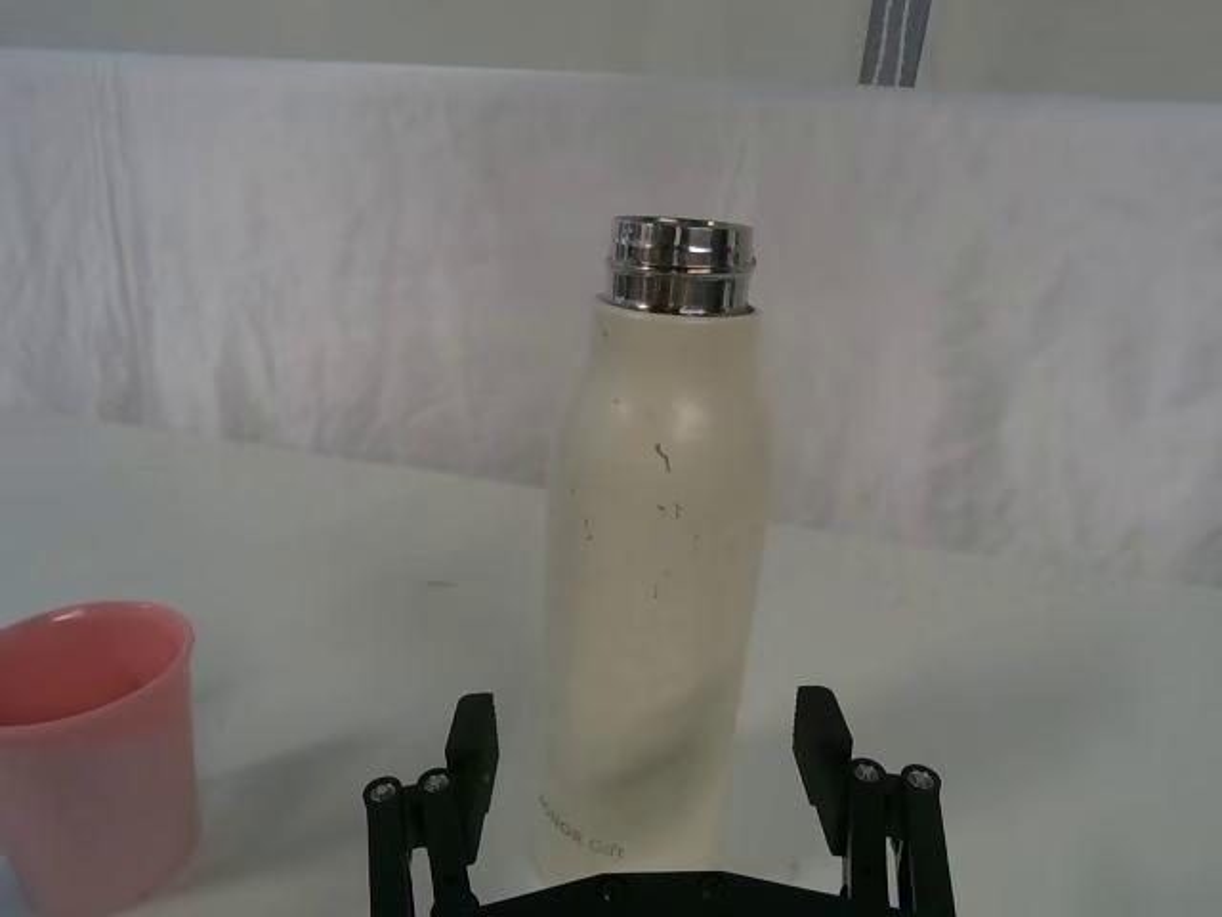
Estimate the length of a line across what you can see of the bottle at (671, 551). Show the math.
Actual span ≈ 6.1 cm
Opposite edges: (548, 547), (760, 555)
Span in pixels = √((760 − 548)² + (555 − 547)²) = 212 px
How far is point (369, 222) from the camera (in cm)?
62.8
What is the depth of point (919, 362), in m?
0.568
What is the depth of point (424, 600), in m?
0.441
